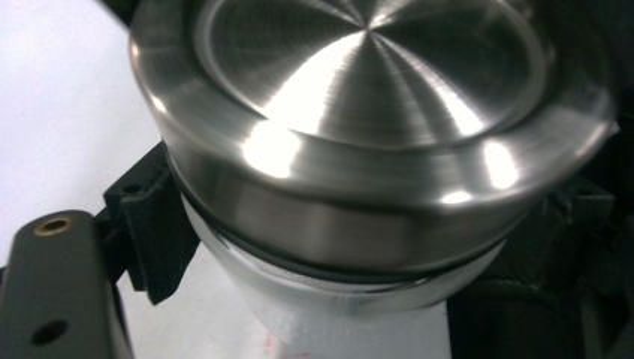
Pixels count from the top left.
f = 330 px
The distance from the camera to the spot at pixel [148, 247] is 7cm.
In this photo, of the spot at pixel [147, 256] and the spot at pixel [257, 344], the more distant one is the spot at pixel [257, 344].
The spot at pixel [82, 99] appears at a camera distance of 28cm.
The spot at pixel [148, 247] and the spot at pixel [428, 326] are 18cm apart.
Seen from the camera, the spot at pixel [84, 124] lies at a depth of 26cm.
The range from the camera to the spot at pixel [428, 326] is 20cm.
